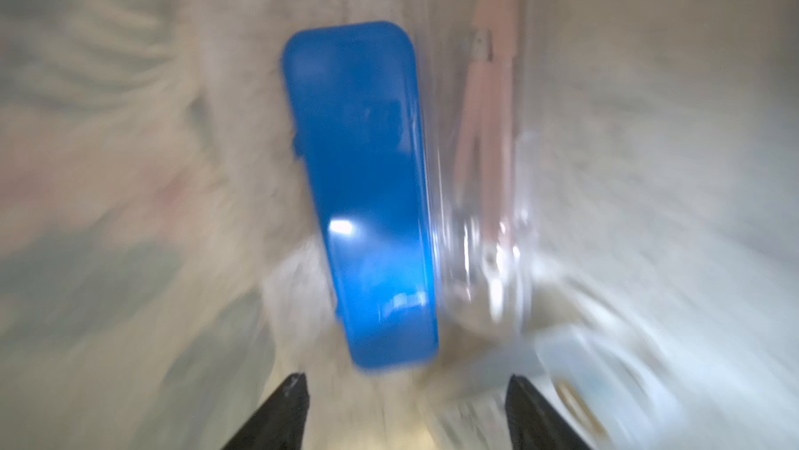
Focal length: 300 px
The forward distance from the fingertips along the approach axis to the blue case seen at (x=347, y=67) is 6.7 cm.
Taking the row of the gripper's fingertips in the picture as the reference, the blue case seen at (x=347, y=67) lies above it.
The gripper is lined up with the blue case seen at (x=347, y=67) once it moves 2.8 cm to the left and 8.5 cm up.
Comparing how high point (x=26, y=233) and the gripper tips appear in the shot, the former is higher.
